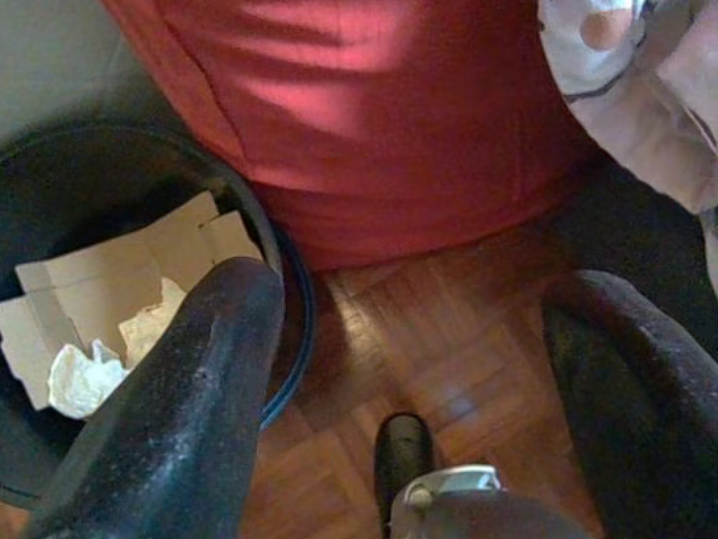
Comparing the parquet floor at (440, 344) with the spot at (307, 212), the nearer to the camera is the spot at (307, 212).
The spot at (137, 41) is at a depth of 28 centimeters.
Measured in 3D, the distance from the parquet floor at (440, 344) to the spot at (617, 298) is 59 centimeters.
